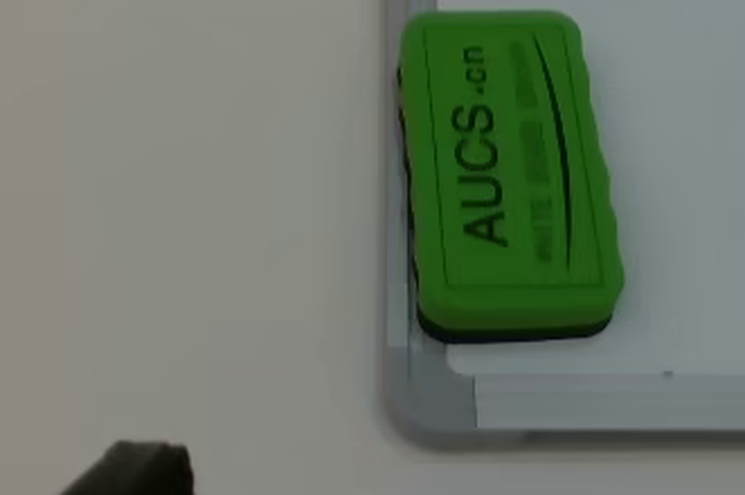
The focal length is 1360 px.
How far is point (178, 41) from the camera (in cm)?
43.6
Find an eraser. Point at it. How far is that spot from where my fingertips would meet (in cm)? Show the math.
Where the fingertips would meet: pixel (547, 479), depth ≈ 12.4 cm
Eraser: pixel (509, 208), depth ≈ 38.4 cm
Forward = object depth − fingertip depth = 38.4 − 12.4 = 26.0 cm
Right of the fingertips ≈ -0.4 cm
Down from the fingertips ≈ -1.3 cm
Straight-line distance = √(forward² + right² + down²) = √(26.0² + (-0.4)² + (-1.3)²) = 26.0 cm
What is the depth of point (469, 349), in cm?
37.8
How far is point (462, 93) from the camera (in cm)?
40.6
